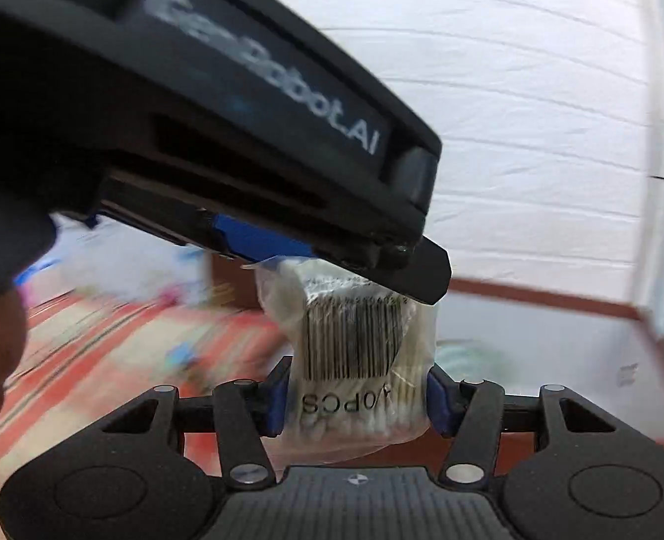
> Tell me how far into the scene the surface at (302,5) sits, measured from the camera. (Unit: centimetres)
I'd say 42.1 centimetres.
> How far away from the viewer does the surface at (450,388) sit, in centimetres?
10.3 centimetres or so.
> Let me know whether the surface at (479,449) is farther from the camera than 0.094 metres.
Nope.
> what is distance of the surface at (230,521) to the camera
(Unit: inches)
Close to 1.7 inches.
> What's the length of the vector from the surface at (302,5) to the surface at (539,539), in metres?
About 0.568 metres apart.
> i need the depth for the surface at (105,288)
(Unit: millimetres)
About 555 millimetres from the camera.
